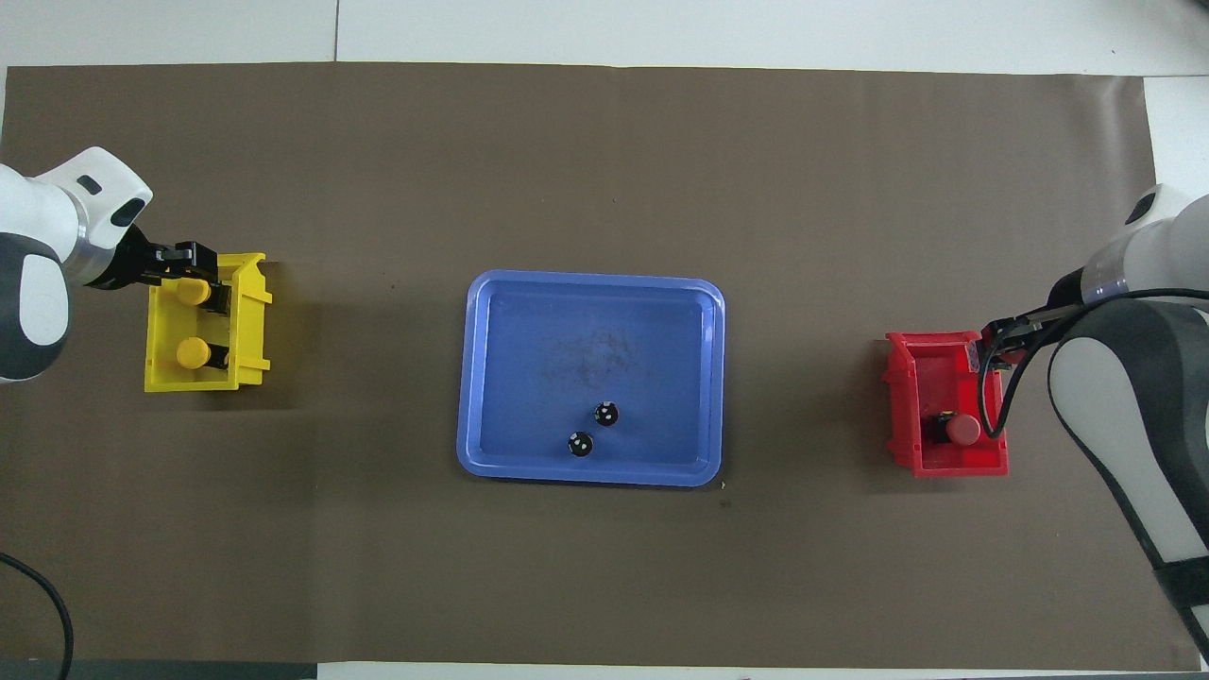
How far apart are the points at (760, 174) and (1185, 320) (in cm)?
58.1
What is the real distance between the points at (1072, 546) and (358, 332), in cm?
96.1
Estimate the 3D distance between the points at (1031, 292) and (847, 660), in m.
0.539
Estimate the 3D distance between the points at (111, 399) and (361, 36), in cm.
59.2
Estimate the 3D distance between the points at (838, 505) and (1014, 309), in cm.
35.1
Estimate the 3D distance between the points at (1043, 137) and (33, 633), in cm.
146.6
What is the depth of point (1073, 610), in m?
0.814
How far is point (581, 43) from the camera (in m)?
0.908
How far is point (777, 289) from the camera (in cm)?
86.8
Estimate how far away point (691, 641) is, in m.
0.815
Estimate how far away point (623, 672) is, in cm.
81.3
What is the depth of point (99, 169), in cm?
57.6
